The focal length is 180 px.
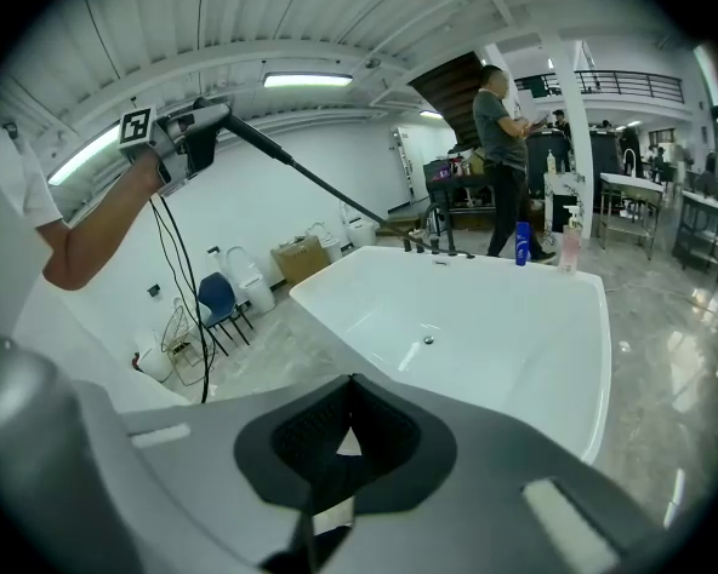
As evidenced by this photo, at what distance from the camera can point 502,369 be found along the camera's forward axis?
71.7cm

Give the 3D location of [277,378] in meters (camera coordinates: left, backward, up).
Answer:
(0.656, -1.308, -0.738)

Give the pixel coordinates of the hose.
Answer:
[312,178]

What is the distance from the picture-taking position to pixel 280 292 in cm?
288.0

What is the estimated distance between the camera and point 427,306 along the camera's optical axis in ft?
3.646

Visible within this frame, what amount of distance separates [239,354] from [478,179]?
3.487 metres

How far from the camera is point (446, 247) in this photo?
7.713 feet

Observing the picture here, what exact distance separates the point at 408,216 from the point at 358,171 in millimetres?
1413

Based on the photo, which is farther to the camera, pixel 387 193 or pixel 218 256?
pixel 387 193

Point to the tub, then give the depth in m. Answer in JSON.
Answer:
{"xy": [499, 337], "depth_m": 0.785}

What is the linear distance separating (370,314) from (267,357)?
107.0cm

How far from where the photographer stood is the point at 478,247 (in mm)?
2076

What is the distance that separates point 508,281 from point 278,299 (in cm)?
274.3

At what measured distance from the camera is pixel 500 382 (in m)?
0.679

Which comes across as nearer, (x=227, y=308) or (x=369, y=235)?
(x=227, y=308)

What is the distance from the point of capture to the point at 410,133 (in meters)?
4.008

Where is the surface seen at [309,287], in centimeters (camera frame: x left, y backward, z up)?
(33.6, -122.7, -0.4)

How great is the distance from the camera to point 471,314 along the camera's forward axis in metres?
0.889

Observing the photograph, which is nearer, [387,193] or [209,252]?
[209,252]
